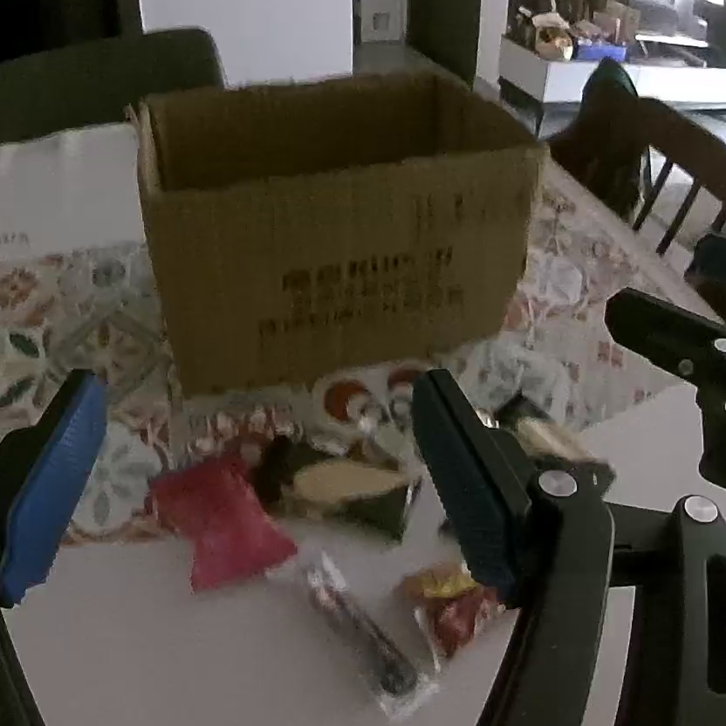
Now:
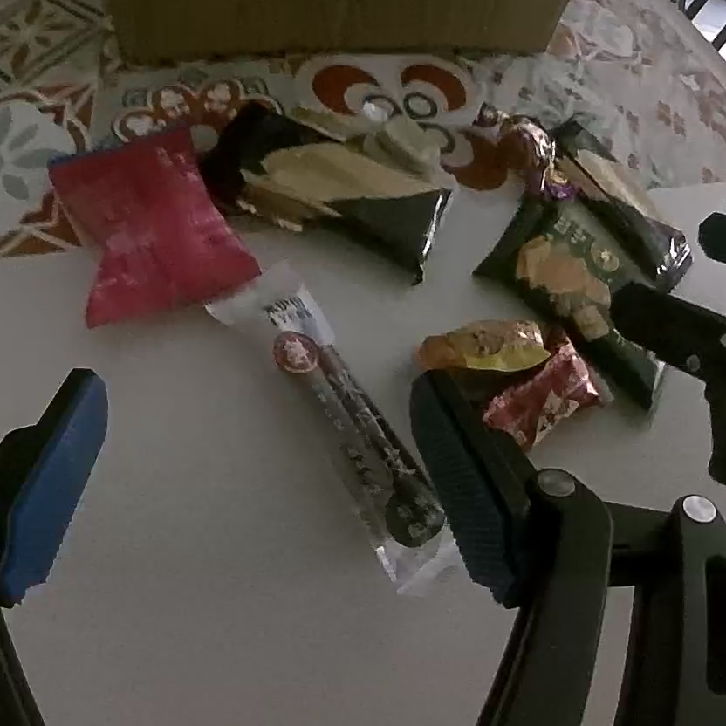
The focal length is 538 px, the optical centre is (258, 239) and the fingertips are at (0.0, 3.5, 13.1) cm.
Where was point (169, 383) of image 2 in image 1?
[245, 617]
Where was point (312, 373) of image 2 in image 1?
[333, 607]
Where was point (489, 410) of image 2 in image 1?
[443, 615]
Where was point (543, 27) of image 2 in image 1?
[495, 317]
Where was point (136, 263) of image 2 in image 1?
[218, 547]
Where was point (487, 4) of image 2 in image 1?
[448, 317]
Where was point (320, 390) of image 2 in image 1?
[338, 616]
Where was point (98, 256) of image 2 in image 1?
[192, 544]
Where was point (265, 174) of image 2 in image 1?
[295, 486]
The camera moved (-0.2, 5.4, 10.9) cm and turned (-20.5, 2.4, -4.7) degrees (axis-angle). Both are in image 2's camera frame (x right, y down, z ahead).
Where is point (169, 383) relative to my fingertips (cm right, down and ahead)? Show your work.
Match in image 1: (245, 617)
Lens distortion: too large to triangulate
Depth by eye ~ 15.9 cm
Right of the camera ~ -2.7 cm
Down from the camera ~ 4.4 cm
From the fingertips = (right, down, depth) - fingertips = (-2.7, 4.4, 15.9) - (0.0, 3.5, 13.1) = (-2.7, 0.9, 2.8) cm
Between the fingers? no
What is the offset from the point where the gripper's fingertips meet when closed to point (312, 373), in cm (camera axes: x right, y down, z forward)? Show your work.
Match in image 1: (333, 607)
Lens distortion: too large to triangulate
Depth by eye ~ 14.5 cm
Right of the camera = (x - centre x) * depth / focal length = (312 - 258) * 14.5 / 538 = 1.5 cm
Down from the camera = (y - centre y) * depth / focal length = (373 - 239) * 14.5 / 538 = 3.6 cm
From the fingertips = (right, down, depth) - fingertips = (1.5, 3.6, 14.5) - (0.0, 3.5, 13.1) = (1.5, 0.1, 1.4) cm
Between the fingers? maybe
